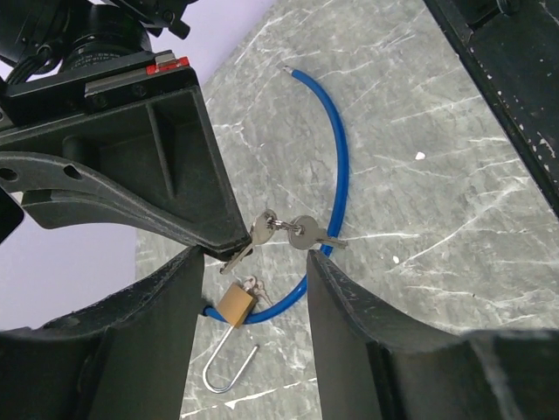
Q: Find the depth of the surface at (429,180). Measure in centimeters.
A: 36.9
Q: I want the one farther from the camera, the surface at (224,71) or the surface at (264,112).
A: surface at (224,71)
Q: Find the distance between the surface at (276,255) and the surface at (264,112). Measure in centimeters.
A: 23.8
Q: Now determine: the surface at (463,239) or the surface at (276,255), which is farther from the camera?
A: surface at (276,255)
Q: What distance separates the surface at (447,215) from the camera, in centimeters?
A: 34.8
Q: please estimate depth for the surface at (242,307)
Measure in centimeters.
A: 49.3
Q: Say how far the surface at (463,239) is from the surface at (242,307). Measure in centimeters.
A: 28.3
